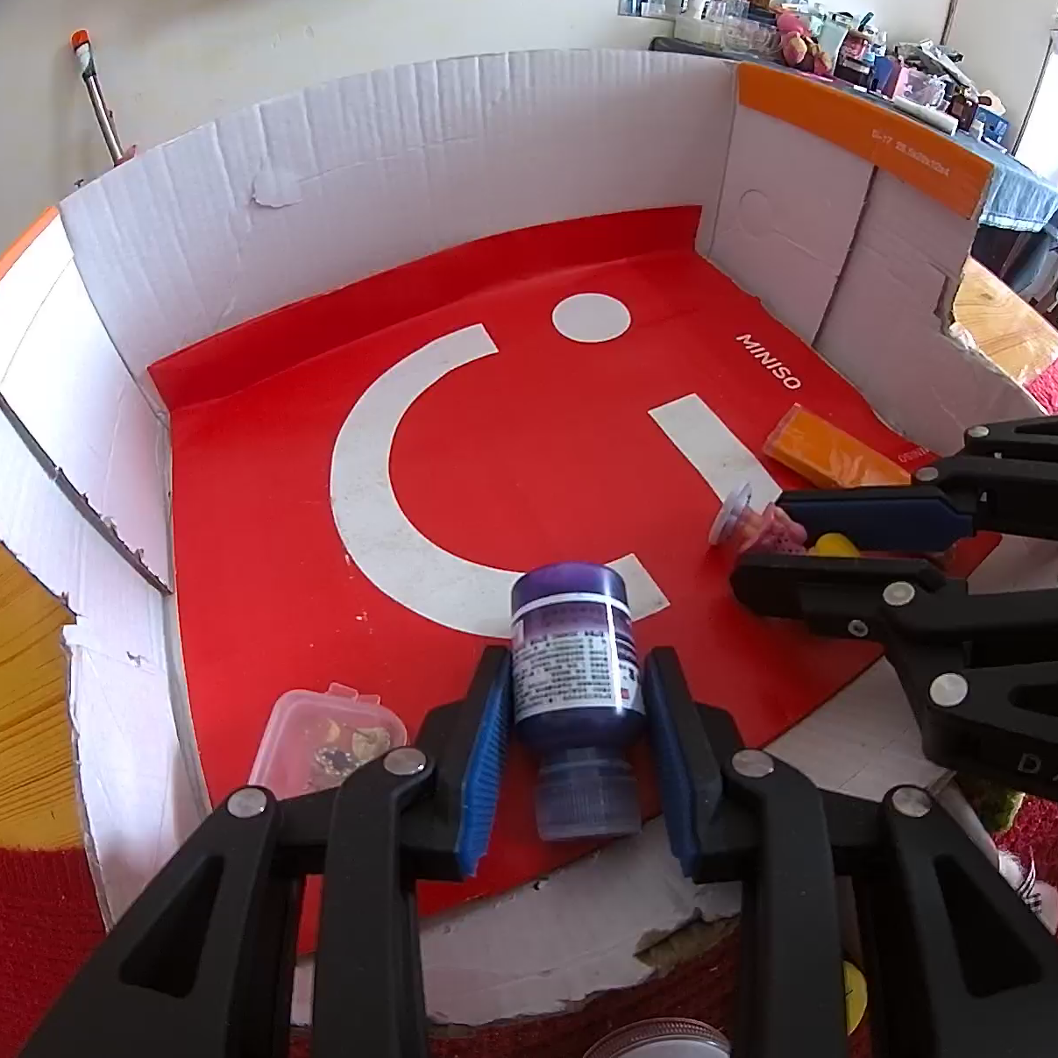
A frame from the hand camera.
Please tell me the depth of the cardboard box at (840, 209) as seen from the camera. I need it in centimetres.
roughly 16.6 cm

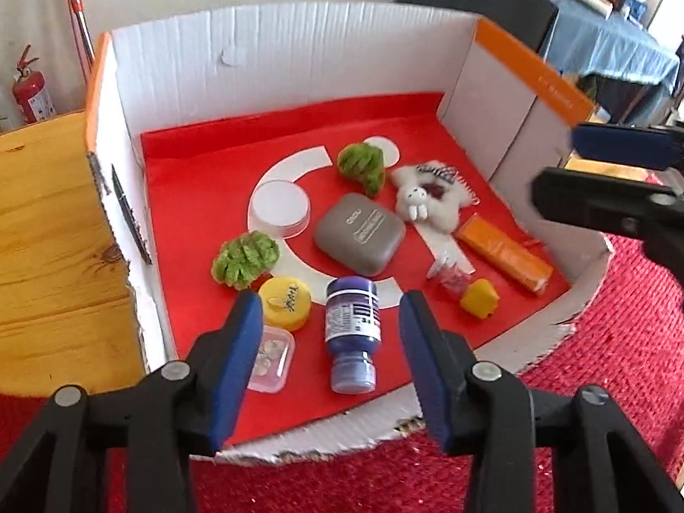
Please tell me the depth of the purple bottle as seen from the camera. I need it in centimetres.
roughly 18.4 cm

